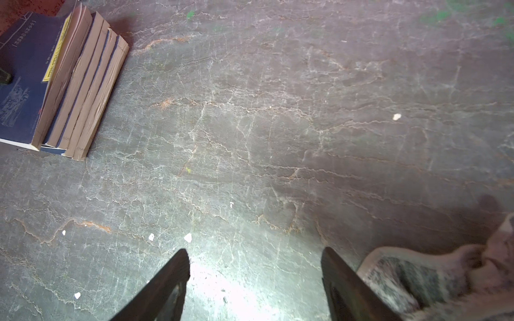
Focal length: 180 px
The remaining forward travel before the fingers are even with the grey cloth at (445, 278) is 0.011m.
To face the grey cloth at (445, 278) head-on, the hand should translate 0.125m to the right and 0.030m down.
